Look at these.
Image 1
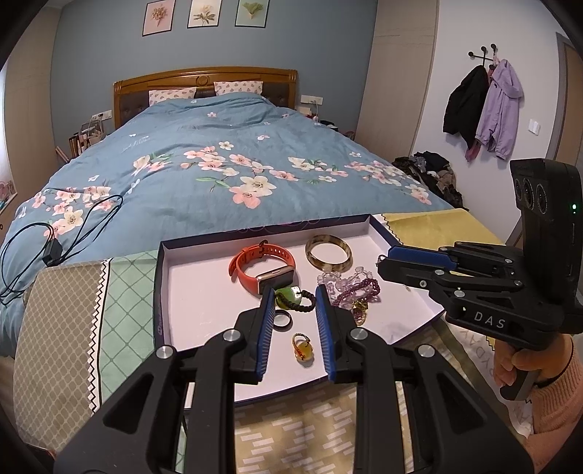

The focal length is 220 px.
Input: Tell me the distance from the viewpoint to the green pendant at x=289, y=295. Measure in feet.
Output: Depth: 0.4 feet.
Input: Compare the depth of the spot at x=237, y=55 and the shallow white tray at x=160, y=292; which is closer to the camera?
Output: It's the shallow white tray at x=160, y=292.
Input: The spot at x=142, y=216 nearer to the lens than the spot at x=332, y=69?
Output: yep
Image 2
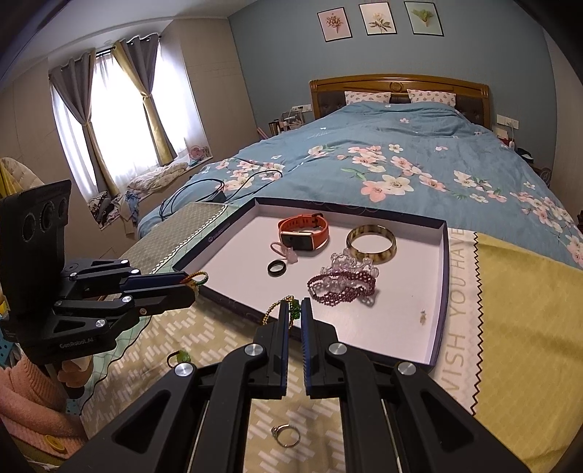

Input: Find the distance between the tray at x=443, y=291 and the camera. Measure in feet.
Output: 0.5 feet.
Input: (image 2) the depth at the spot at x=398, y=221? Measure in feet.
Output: The camera is 0.9 feet from the spot at x=398, y=221.
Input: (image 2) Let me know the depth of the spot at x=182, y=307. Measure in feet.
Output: 0.5 feet from the camera.
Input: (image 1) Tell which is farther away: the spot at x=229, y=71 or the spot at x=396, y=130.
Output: Looks like the spot at x=396, y=130.
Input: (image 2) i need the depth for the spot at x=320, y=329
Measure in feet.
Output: Roughly 0.3 feet from the viewpoint.
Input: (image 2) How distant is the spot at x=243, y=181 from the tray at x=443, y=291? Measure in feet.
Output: Around 2.7 feet.
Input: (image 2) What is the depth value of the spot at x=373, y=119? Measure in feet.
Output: I'd estimate 4.2 feet.
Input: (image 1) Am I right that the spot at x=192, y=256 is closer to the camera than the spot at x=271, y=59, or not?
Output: yep
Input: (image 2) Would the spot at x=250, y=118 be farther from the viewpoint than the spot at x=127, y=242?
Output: yep
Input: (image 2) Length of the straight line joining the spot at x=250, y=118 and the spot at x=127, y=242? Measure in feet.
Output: Close to 7.0 feet.
